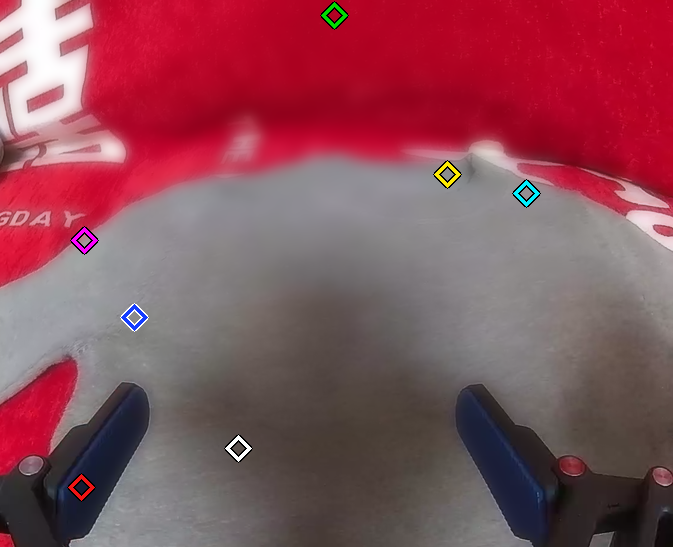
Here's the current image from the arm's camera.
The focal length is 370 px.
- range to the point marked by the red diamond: 5.8 centimetres
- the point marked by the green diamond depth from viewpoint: 25.3 centimetres
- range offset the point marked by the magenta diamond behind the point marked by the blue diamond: 6.0 centimetres
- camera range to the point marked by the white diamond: 16.4 centimetres
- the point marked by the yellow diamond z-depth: 30.7 centimetres
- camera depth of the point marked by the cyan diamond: 28.3 centimetres
